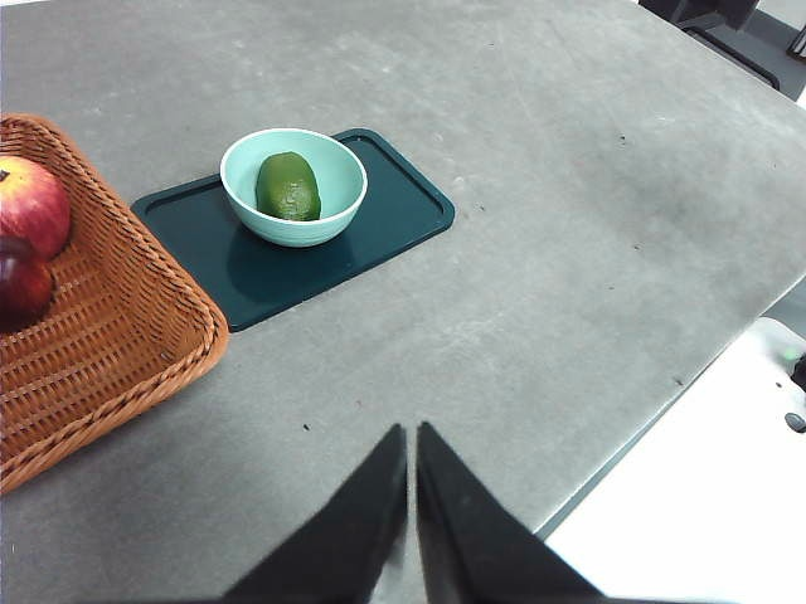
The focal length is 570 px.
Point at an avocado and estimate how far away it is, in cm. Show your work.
Pixel: (286, 191)
Edges: (256, 186), (316, 186)
Apparent size = 316 - 256 = 60 px
True size ≈ 5.1 cm
Distance from the camera = focal length * true size / apparent size = 570 * 5.1 / 60 = 48.5 cm
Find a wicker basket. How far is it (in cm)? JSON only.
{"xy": [130, 330], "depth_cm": 41.6}
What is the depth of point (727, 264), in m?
0.608
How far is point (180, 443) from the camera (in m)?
0.384
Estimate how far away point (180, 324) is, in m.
0.392
